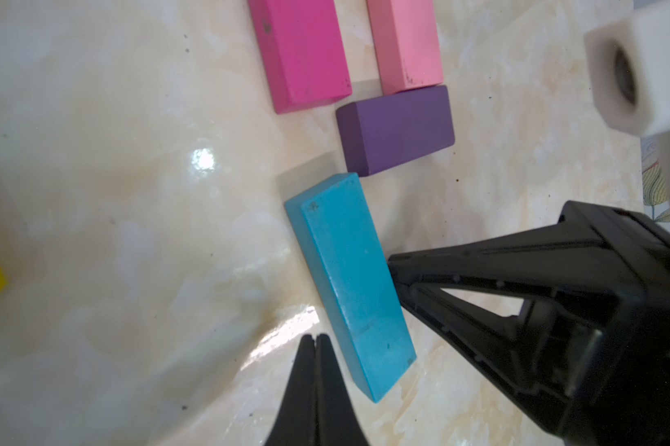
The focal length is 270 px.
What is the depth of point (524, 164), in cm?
20.6
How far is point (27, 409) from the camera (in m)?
0.073
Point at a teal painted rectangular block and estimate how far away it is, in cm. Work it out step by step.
Pixel: (348, 279)
Endpoints: (322, 302), (390, 275)
Size in pixels = √((390 − 322)² + (302 − 275)²) = 73 px
True size ≈ 3.0 cm
Distance = focal length × true size ÷ size in pixels = 270 × 3.0 ÷ 73 = 11.1 cm
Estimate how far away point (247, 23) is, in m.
0.100
